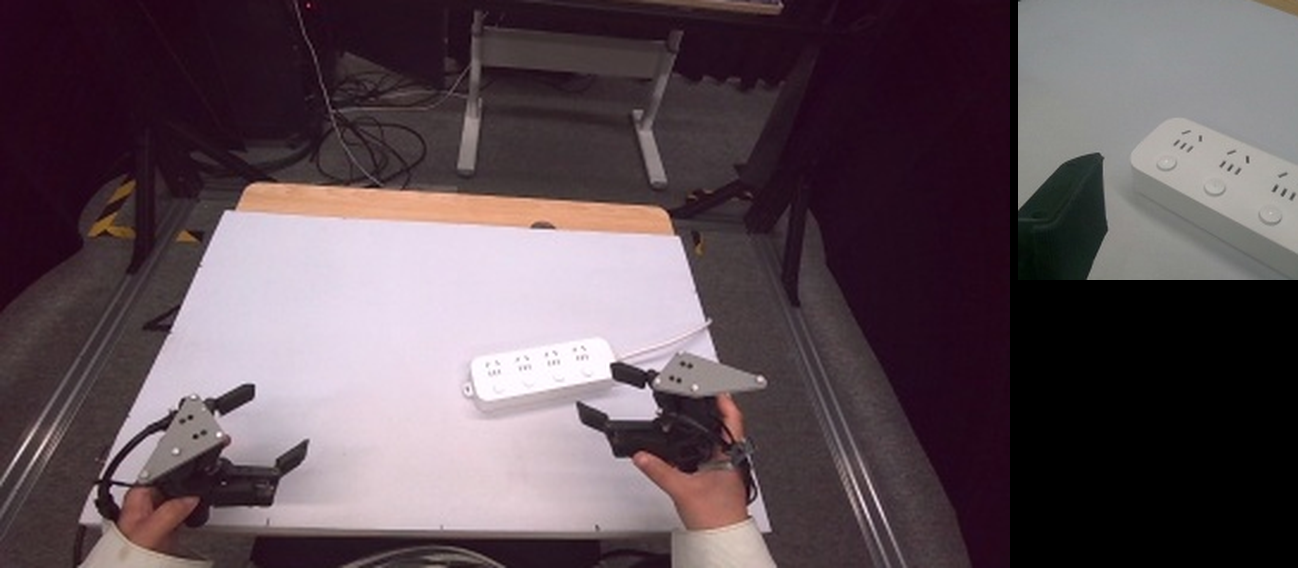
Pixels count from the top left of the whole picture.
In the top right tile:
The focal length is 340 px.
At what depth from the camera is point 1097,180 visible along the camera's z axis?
9.1cm

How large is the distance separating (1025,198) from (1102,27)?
0.975 feet

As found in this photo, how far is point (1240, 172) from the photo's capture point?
244mm

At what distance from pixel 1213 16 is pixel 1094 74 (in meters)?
0.207

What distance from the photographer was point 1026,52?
45.4 cm

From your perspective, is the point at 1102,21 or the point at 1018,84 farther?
the point at 1102,21

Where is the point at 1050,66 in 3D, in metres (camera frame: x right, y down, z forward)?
(-0.130, -0.089, 0.426)

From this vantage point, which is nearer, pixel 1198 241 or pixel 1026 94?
pixel 1198 241

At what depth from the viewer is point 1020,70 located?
42.6cm

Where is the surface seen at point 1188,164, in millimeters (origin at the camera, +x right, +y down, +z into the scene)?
(23, 18, 254)

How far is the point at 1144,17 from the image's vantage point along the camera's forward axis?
19.97 inches

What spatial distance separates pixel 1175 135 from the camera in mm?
276

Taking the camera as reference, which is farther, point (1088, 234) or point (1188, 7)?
point (1188, 7)

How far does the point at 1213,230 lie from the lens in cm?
23.8

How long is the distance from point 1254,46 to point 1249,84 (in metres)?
0.081

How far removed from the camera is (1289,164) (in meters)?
0.247

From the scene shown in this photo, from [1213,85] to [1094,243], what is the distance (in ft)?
1.021

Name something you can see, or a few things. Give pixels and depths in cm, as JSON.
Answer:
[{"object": "power strip", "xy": [1235, 191], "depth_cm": 23.2}]
